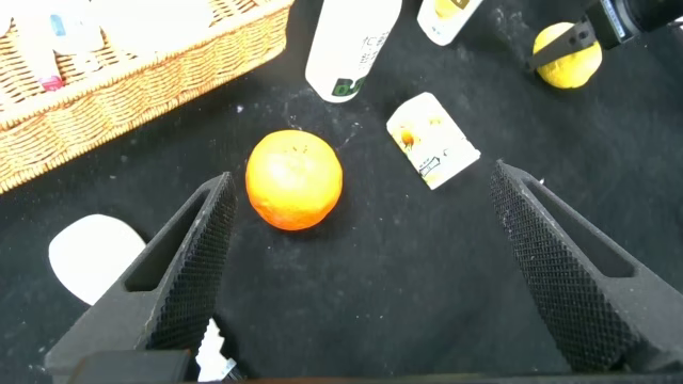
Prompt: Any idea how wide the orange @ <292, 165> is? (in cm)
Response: Approximately 6.7 centimeters.

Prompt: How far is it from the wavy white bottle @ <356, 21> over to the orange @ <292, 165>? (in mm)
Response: Around 121 millimeters, point to point.

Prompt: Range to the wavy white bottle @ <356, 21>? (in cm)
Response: 25.7 centimeters.

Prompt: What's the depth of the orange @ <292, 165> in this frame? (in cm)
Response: It's 23.2 centimeters away.

